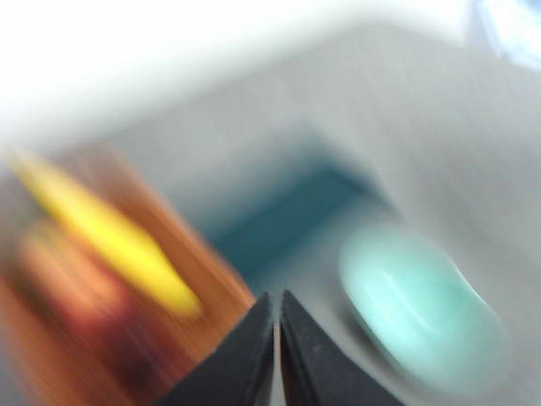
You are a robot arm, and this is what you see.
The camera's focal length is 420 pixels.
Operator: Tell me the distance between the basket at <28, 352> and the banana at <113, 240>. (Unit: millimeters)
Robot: 131
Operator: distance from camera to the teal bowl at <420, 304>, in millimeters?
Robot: 452
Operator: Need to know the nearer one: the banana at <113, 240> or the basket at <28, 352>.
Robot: basket
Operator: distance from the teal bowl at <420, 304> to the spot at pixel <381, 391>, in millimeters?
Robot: 411
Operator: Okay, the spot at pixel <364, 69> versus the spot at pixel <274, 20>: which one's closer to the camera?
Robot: spot at pixel <364, 69>
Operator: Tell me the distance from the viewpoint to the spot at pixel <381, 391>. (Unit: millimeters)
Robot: 74
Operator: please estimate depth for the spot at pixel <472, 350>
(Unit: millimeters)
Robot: 422
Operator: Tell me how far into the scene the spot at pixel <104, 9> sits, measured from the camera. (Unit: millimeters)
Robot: 736
